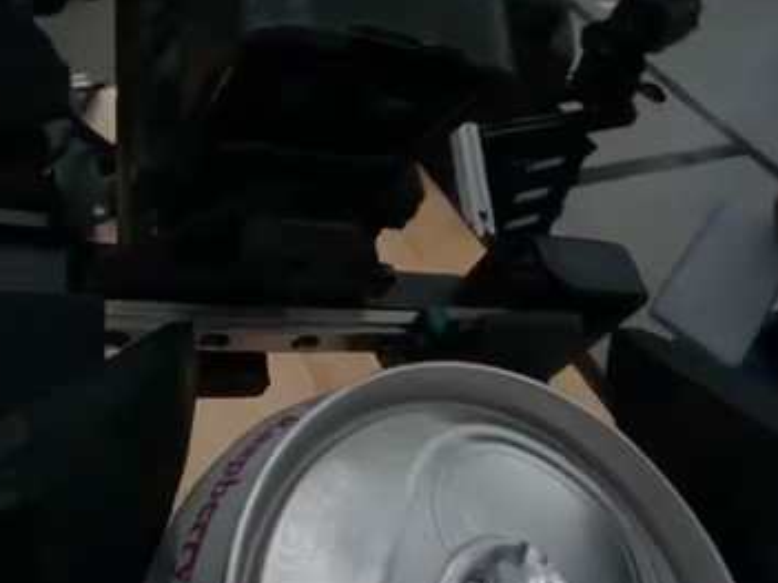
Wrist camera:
1. At what distance from the camera does the can appear?
Around 6.7 cm.
2. how much left or right till im lined up with the can
Left: 0.8 cm.
